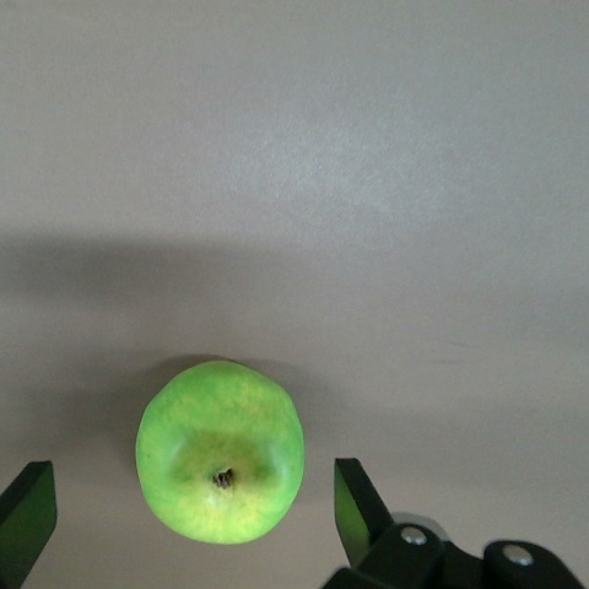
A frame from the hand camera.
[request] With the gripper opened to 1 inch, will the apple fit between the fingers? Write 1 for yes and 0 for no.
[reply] 0
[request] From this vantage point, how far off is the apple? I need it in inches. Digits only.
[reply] 7.5
